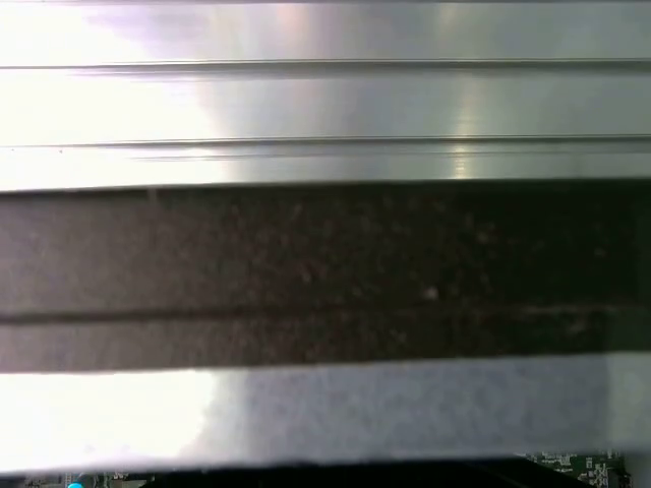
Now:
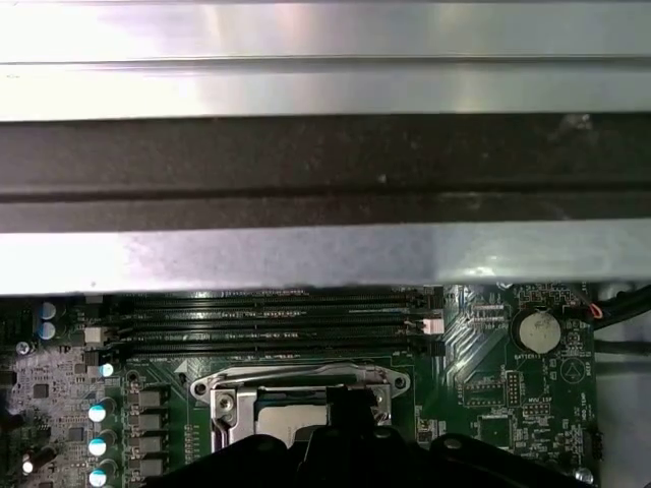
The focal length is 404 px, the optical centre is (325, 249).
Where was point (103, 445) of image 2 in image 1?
out of view
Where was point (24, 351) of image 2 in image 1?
out of view
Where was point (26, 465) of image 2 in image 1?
out of view
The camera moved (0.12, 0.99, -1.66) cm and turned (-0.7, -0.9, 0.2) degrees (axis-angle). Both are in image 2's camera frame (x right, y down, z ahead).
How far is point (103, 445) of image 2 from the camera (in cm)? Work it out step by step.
Match in image 1: out of view, so can't triangulate
Depth ≈ 17.8 cm
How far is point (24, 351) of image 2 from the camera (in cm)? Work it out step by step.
Match in image 1: out of view, so can't triangulate
Depth ≈ 18.6 cm
